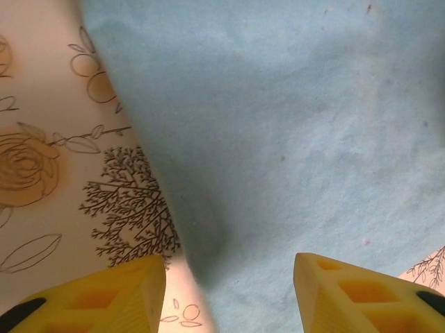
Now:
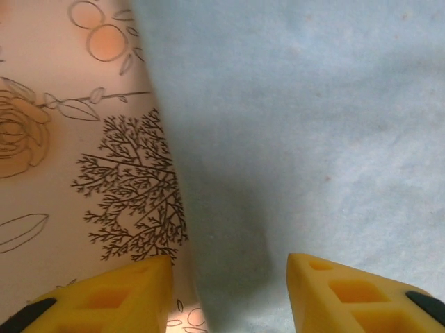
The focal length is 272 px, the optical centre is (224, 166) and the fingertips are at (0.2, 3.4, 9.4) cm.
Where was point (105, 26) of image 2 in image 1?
[100, 73]
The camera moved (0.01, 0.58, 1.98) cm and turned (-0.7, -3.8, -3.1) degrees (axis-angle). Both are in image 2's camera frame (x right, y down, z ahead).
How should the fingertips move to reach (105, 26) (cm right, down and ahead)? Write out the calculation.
In image 1: (100, 73)
Lens distortion: small
Corrected for the turn = (100, 73) rotated by (0.7, 3.8, 3.1) degrees = (126, 66)
Parallax in y = 66 - 26 = 40 px
Pixels from centre = 66 - 166 = -100 px
Depth = (focal length * move down - pixels from centre * move ahead) / parallax = (272 * 0.58 - (-100) * 1.98) / 40 = (157.76 - (-198)) / 40 = 355.76 / 40 = 8.9 cm
Right of the camera ≈ -4.0 cm
Down from the camera ≈ -4.7 cm
From the fingertips = (right, down, depth) - fingertips = (-4.0, -4.7, 8.9) - (0.2, 3.4, 9.4) = (-4.2, -8.1, -0.5) cm
Between the fingers? no
